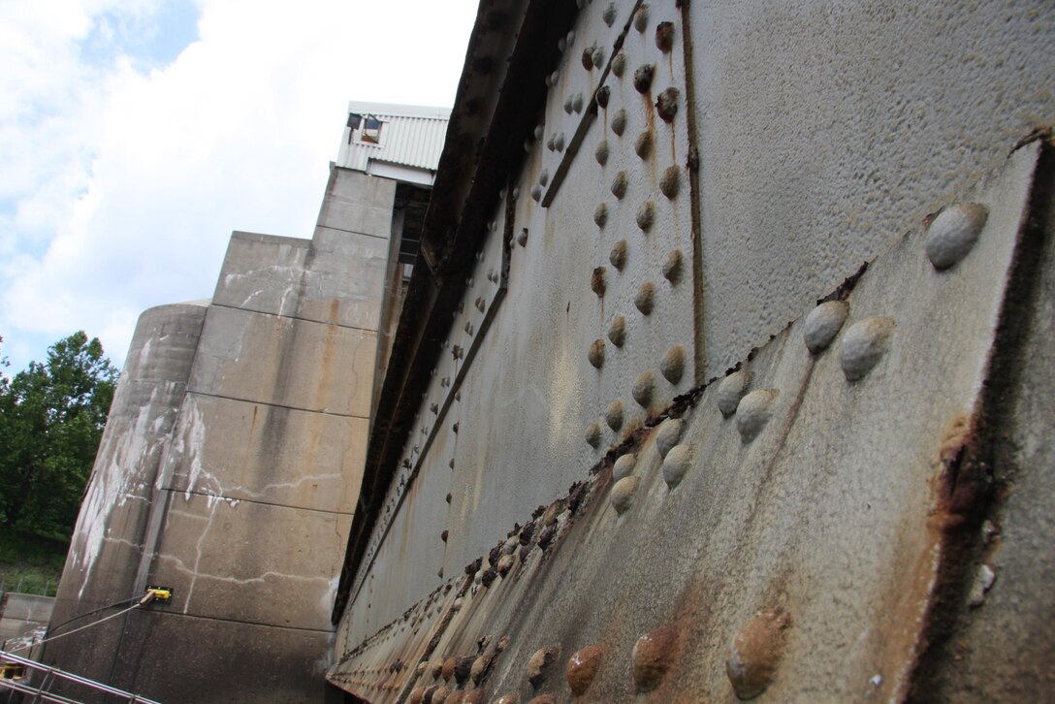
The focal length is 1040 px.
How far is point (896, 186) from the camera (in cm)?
53.0
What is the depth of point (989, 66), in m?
0.516
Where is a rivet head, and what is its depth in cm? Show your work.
Position in the image: (954, 234)
Edge pixels: (931, 263), (978, 204)
Size in the image = sqrt((978 - 931)^2 + (263 - 204)^2) = 75 px
Physical size ≈ 3.7 cm
Depth = focal length * physical size / size in the image = 1040 * 3.7 / 75 = 51.3 cm
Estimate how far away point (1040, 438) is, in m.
0.489
